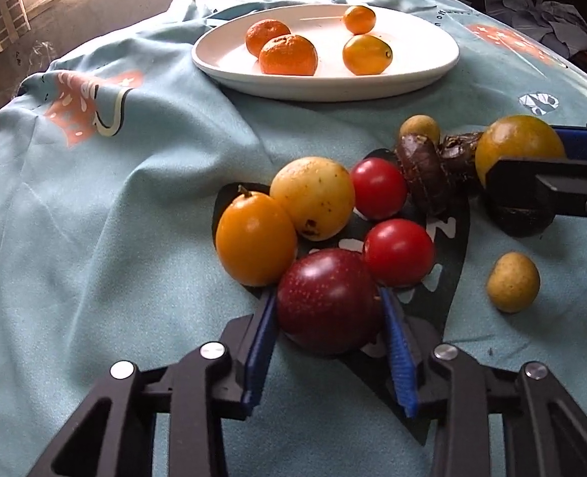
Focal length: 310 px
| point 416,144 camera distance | 5 inches. |
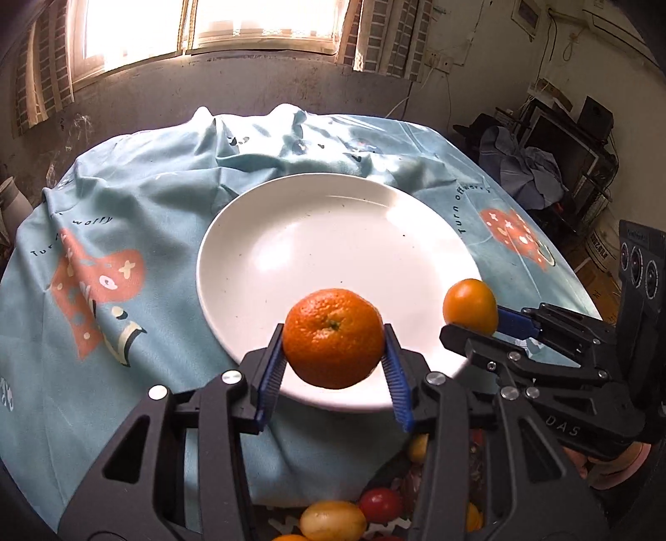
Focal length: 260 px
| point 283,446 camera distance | 5 inches. |
